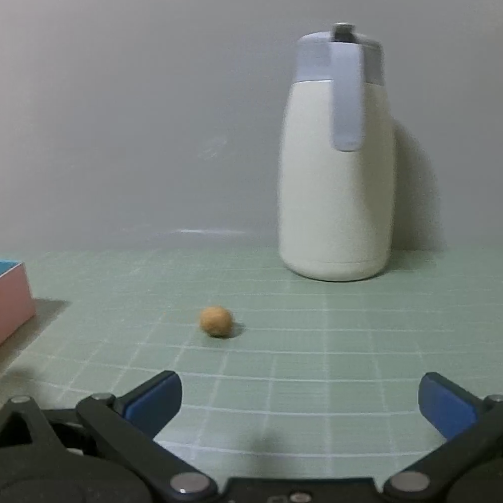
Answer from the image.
<question>Tell me how wide the small tan round fruit is.</question>
<answer>3.0 cm.</answer>
<question>What's the depth to the green gridded mat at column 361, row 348?</question>
<answer>29.6 cm.</answer>
<question>Guess how far the small tan round fruit is from the lens.</question>
<answer>29.5 cm.</answer>
<question>distance camera the grey lid</question>
<answer>33.2 cm.</answer>
